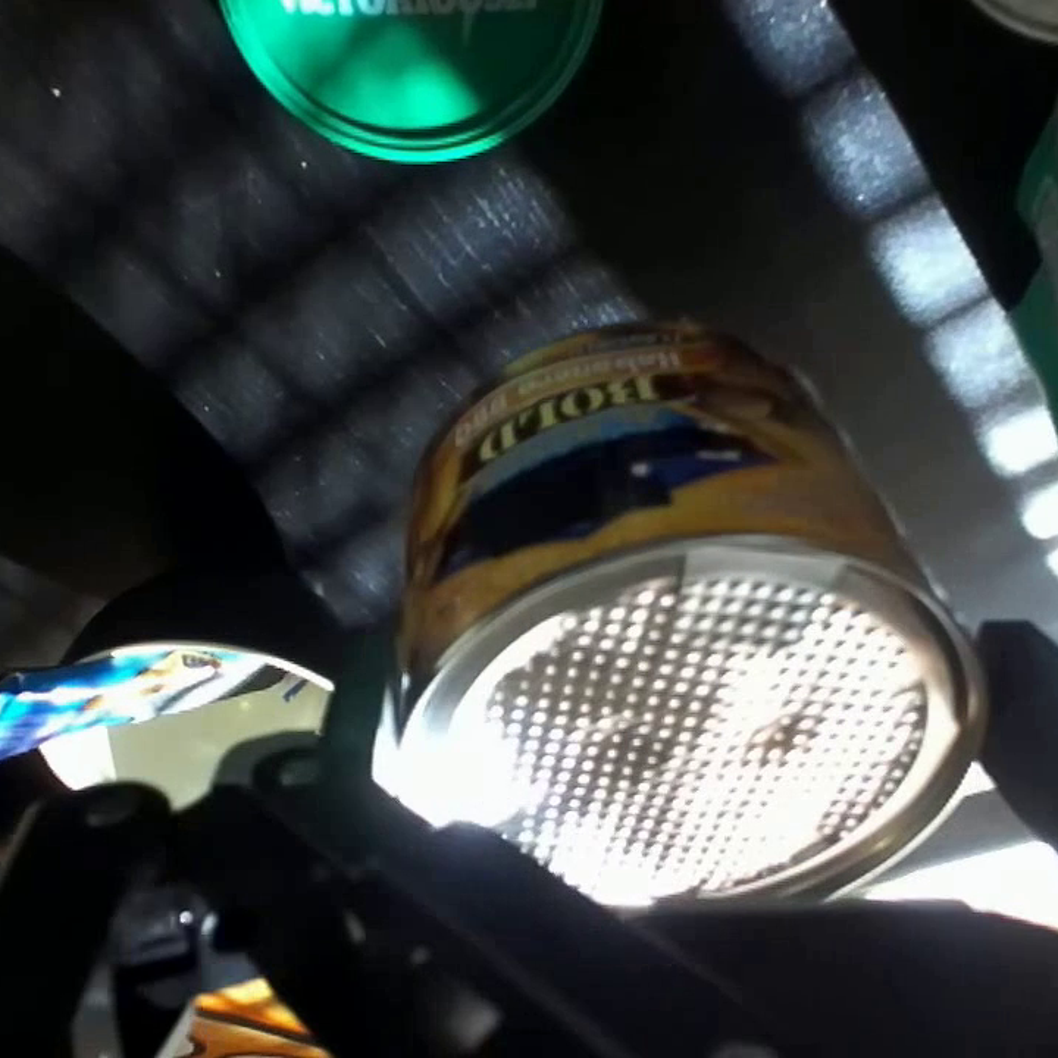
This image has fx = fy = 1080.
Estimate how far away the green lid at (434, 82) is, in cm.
25.9
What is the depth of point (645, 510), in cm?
13.6
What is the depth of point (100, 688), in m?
0.316
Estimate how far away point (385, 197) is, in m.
0.287
